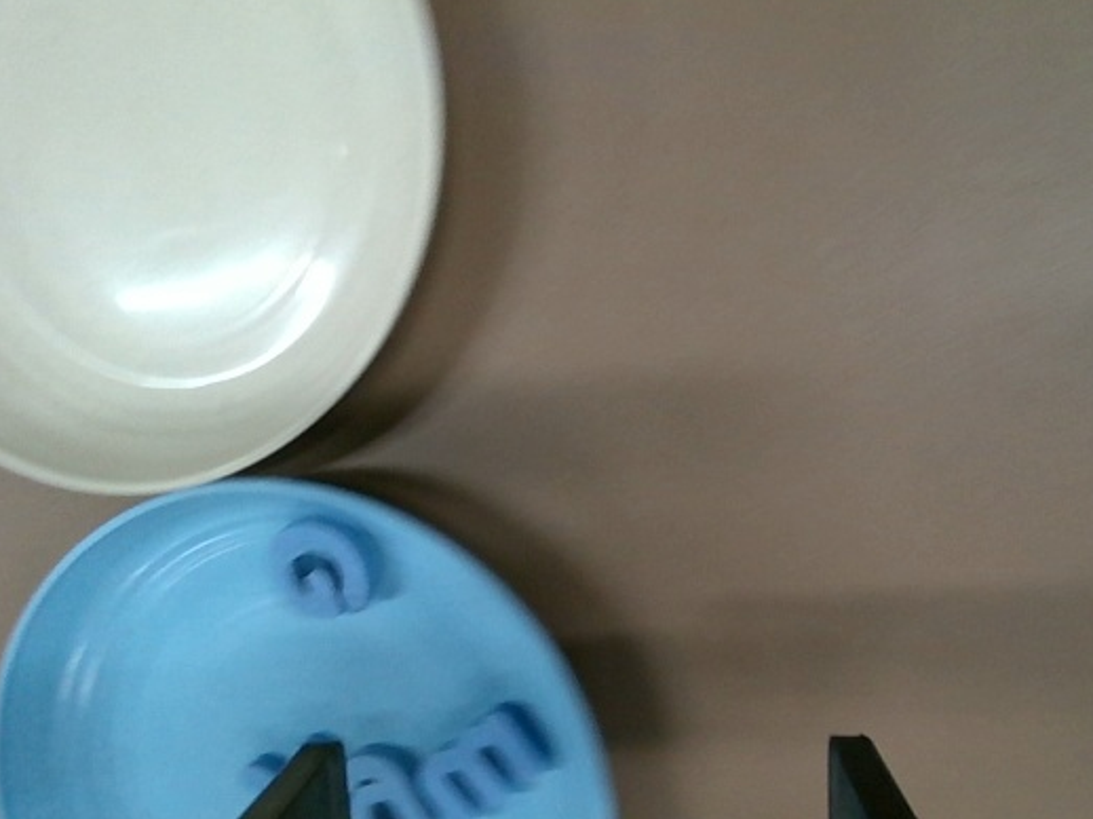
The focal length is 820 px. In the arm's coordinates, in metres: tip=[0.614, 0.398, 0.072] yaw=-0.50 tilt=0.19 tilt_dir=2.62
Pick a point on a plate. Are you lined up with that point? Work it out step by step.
Plate: at (205, 121)
Where the gripper would land: (651, 634)
Offset right in the image ≈ -0.125 m
Offset up in the image ≈ 0.148 m
Image right, in the arm's axes = (cos(yaw), sin(yaw)) = (cos(-0.50), sin(-0.50)) = (0.878, -0.479)
Image up, in the arm's axes = (-sin(yaw), cos(yaw)) = (0.479, 0.878)
Move = offset right * image right + offset up * image up = -0.125 * (0.878, -0.479) + 0.148 * (0.479, 0.878) = (-0.039, 0.190) m
Target = tip + move = (0.614, 0.398) + (-0.039, 0.190) = (0.575, 0.588) m
Distance to move = sqrt((-0.039)^2 + 0.190^2) = 0.194 m
Lined up (within 0.02 m)? 0.194 >= 0.02, so no
